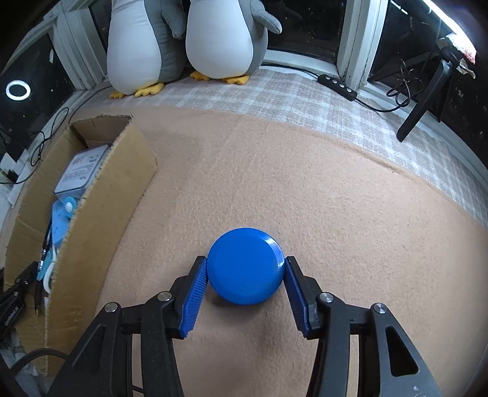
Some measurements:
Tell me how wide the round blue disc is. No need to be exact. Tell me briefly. About 0.05 m, judging by the image.
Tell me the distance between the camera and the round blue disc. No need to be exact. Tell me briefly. That's 0.11 m.
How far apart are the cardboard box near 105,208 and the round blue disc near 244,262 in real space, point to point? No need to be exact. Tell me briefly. They're about 0.11 m apart.
